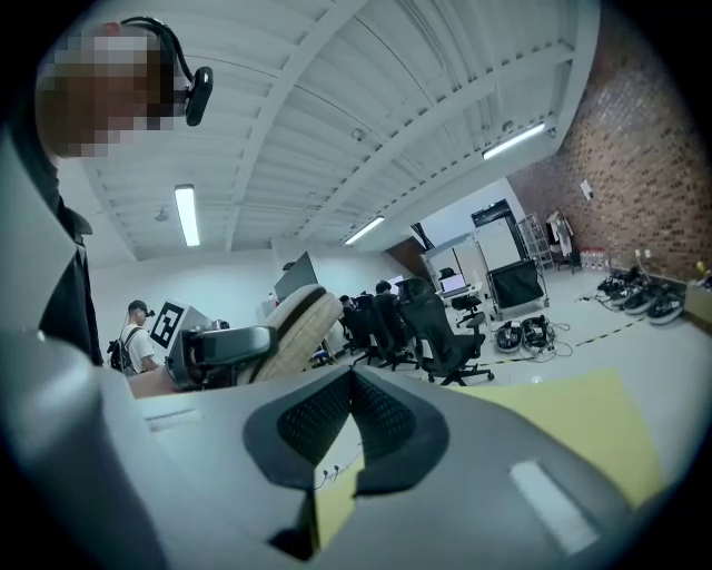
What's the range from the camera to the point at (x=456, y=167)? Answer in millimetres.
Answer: ~2553 millimetres
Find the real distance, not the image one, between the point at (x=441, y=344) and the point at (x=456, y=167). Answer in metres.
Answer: ~3.27 metres
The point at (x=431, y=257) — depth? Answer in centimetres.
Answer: ~458 centimetres
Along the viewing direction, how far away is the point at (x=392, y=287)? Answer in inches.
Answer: ~105 inches
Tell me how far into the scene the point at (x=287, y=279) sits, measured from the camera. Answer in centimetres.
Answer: ~199 centimetres
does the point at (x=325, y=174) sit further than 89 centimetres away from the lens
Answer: Yep
